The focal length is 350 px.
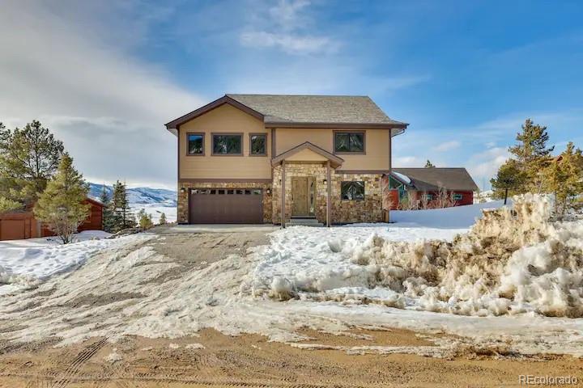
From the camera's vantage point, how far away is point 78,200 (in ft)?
61.4

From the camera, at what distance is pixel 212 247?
10703 millimetres

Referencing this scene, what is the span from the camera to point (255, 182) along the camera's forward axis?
18.0 metres

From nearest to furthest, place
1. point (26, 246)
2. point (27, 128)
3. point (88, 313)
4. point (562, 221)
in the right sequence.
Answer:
point (88, 313), point (562, 221), point (26, 246), point (27, 128)

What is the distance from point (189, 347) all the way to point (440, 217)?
665 inches

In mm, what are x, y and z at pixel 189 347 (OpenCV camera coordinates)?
(-1305, 1955, 4445)

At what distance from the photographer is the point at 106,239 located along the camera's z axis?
12.8 m

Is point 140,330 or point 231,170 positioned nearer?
point 140,330

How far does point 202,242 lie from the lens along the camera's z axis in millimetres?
11578

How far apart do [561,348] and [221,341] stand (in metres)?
4.19

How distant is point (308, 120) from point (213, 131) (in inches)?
194

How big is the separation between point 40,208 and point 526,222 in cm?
2108

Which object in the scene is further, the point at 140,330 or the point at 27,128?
the point at 27,128

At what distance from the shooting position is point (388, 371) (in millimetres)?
3721

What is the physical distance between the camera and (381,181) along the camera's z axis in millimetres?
18453

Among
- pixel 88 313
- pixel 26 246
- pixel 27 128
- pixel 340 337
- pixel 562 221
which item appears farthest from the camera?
pixel 27 128

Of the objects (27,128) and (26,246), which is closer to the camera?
(26,246)

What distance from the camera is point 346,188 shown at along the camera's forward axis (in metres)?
18.4

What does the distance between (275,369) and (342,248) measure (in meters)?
5.75

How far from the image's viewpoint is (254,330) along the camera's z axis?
5027mm

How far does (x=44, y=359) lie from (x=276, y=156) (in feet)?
43.9

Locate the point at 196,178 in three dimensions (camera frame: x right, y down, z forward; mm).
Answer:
(-4890, -812, 17938)

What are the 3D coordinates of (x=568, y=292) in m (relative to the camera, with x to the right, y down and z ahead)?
(4.56, 1.62, 5.75)
